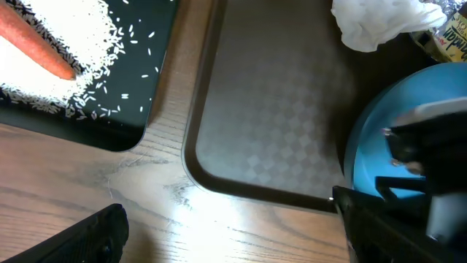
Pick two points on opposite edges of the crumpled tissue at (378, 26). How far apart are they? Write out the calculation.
Actual span ≈ 11.0 cm
Edge pixels: (338, 26), (438, 26)
Apparent span = 438 - 338 = 100 px
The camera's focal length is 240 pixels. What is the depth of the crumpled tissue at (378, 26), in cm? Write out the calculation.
Depth = focal length × actual span / apparent span = 240 × 11.0 / 100 = 26.4 cm
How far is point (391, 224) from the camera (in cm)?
7.3
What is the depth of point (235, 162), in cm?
27.4
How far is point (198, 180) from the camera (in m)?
0.270
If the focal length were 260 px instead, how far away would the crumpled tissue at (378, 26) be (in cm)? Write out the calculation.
Depth = focal length × actual span / apparent span = 260 × 11.0 / 100 = 28.6 cm
